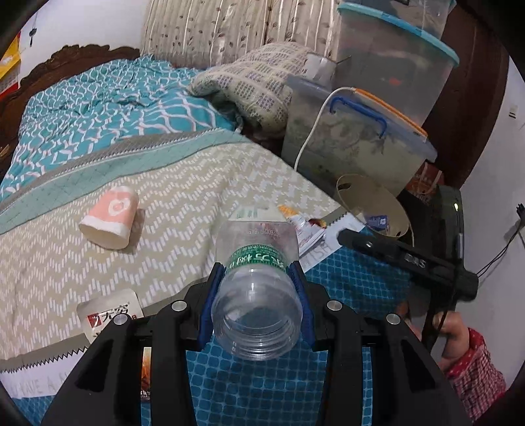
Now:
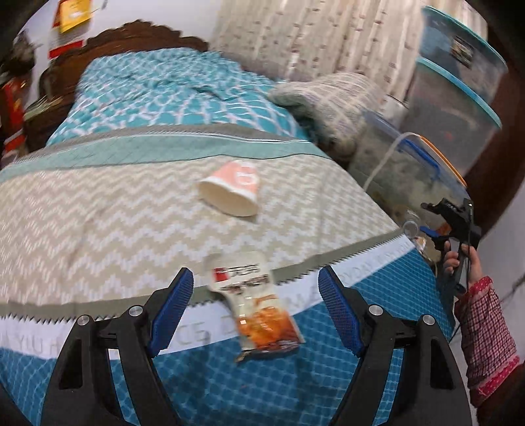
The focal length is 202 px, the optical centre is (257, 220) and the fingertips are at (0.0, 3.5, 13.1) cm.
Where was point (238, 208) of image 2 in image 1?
[112, 242]
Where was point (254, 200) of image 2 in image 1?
[122, 231]
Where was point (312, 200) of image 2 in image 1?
[205, 205]
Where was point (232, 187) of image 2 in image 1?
[102, 223]
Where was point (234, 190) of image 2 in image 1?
[101, 227]
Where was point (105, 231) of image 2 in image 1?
[27, 289]
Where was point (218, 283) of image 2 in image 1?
[93, 329]
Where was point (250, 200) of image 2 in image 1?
[116, 233]
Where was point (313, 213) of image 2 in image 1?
[203, 222]
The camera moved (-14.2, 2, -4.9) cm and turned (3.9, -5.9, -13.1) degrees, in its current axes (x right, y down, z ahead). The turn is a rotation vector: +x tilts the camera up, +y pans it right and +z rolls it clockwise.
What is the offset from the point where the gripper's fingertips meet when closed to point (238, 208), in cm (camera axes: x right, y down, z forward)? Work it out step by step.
Match in image 1: (112, 242)
Lens distortion: too large to triangulate
Estimated depth ~ 27.8 cm
Right of the camera = (x - centre x) * depth / focal length = (238 - 257) * 27.8 / 202 = -2.6 cm
Down from the camera = (y - centre y) * depth / focal length = (208 - 220) * 27.8 / 202 = -1.7 cm
Offset = (right, down, depth) - fingertips = (-2.6, -1.7, 27.8) - (0.0, 3.5, 13.1) = (-2.6, -5.2, 14.7) cm
Between the fingers? no
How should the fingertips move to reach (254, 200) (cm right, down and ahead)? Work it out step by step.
Match in image 1: (122, 231)
Lens distortion: too large to triangulate
Estimated depth ~ 26.4 cm
Right of the camera = (x - centre x) * depth / focal length = (254 - 257) * 26.4 / 202 = -0.4 cm
Down from the camera = (y - centre y) * depth / focal length = (200 - 220) * 26.4 / 202 = -2.6 cm
Offset = (right, down, depth) - fingertips = (-0.4, -2.6, 26.4) - (0.0, 3.5, 13.1) = (-0.4, -6.1, 13.3) cm
Between the fingers? no
